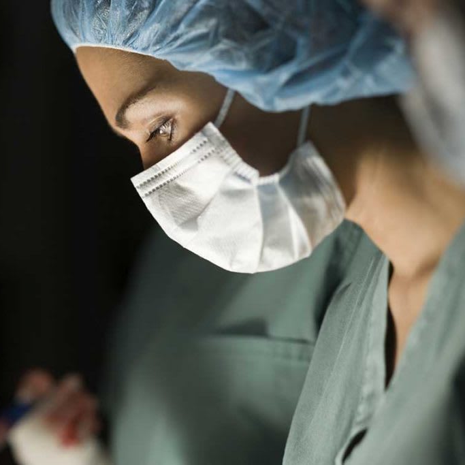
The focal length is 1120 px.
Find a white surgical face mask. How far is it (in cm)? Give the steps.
Pixel: (242, 202)
Endpoints: (131, 181), (342, 216)
Size in pixels = sqrt((342 - 131)^2 + (216 - 181)^2) = 214 px
True size: about 12.5 cm
Distance = focal length * true size / size in pixels = 1120 * 12.5 / 214 = 65.4 cm
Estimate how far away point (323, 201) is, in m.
0.645
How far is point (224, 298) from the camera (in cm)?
89.5
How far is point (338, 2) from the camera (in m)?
0.575
